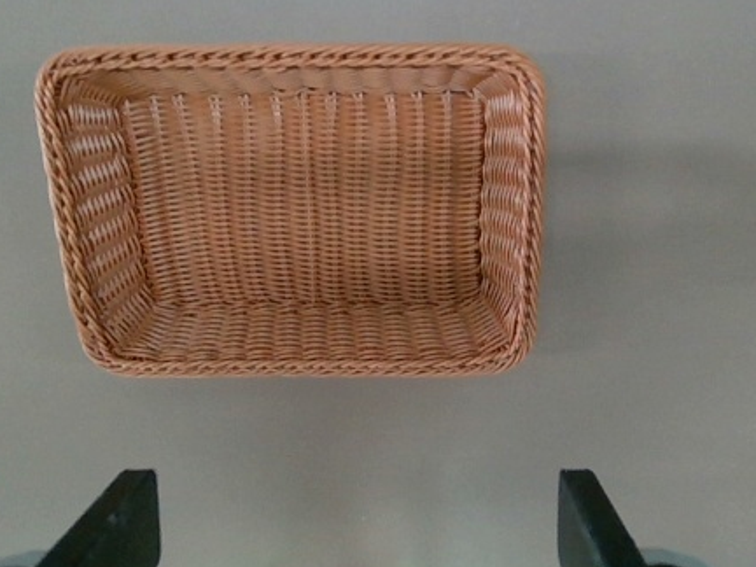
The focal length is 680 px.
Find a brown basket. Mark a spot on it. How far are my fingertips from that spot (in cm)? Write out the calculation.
Where the fingertips would meet: at (360, 484), depth: about 16.4 cm
Brown basket: at (279, 210), depth: about 53.7 cm
Forward = object depth - fingertip depth = 53.7 - 16.4 = 37.3 cm
Right of the fingertips: about -8.7 cm
Down from the fingertips: about -7.6 cm
Straight-line distance = sqrt(forward^2 + right^2 + down^2) = sqrt(37.3^2 + (-8.7)^2 + (-7.6)^2) = 39.0 cm
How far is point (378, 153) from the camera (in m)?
0.522
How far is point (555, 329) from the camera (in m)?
0.572
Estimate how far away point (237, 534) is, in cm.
63.5
